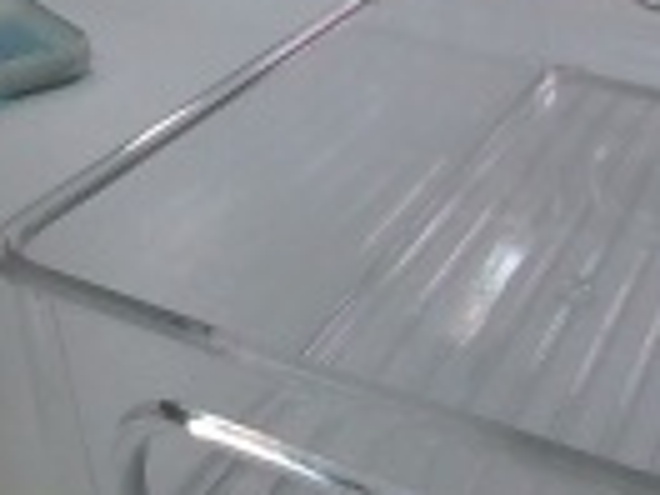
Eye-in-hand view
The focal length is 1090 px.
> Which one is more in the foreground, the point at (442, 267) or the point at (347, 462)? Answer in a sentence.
Weighing the point at (442, 267) against the point at (347, 462) for camera distance, the nearer is the point at (347, 462).
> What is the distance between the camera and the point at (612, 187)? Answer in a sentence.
The distance between the lens and the point at (612, 187) is 298 mm.
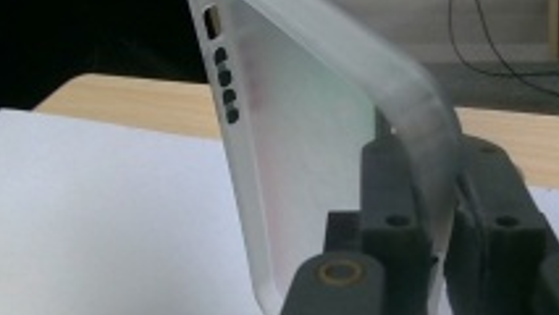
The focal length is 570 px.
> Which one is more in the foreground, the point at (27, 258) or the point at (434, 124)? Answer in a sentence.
Weighing the point at (27, 258) against the point at (434, 124) for camera distance, the nearer is the point at (434, 124).
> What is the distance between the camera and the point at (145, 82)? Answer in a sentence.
The distance between the lens and the point at (145, 82) is 692 mm.
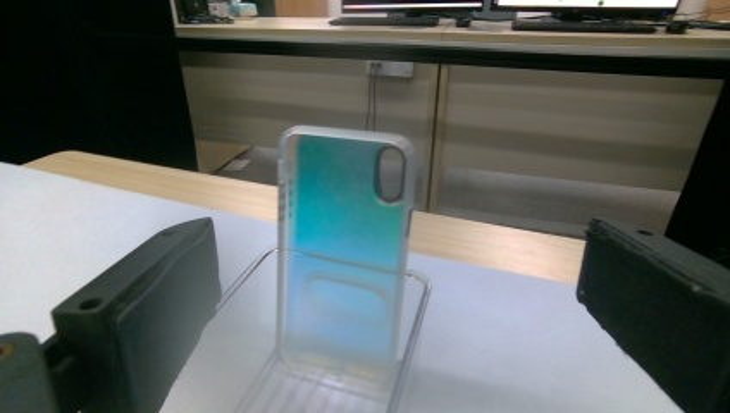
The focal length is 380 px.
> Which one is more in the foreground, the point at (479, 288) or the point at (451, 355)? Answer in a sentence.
Weighing the point at (479, 288) against the point at (451, 355) for camera distance, the nearer is the point at (451, 355).
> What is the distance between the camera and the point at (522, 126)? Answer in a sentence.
The distance between the lens and the point at (522, 126) is 1322 mm.
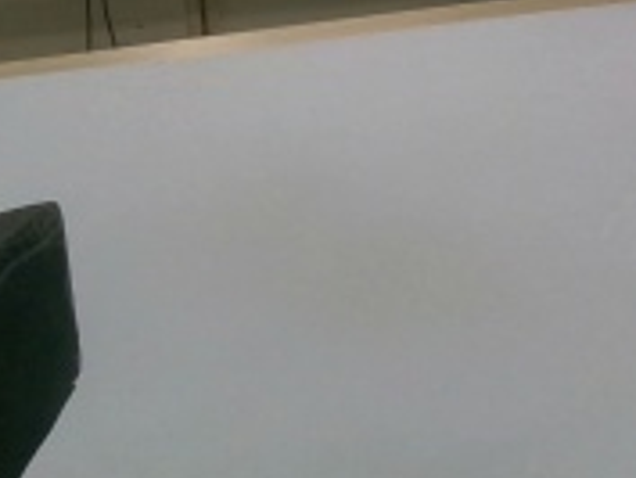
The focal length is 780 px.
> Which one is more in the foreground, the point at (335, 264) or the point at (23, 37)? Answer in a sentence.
Weighing the point at (335, 264) against the point at (23, 37) for camera distance, the nearer is the point at (335, 264).
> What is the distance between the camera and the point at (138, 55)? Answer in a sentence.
The distance between the lens and the point at (138, 55) is 534 mm.
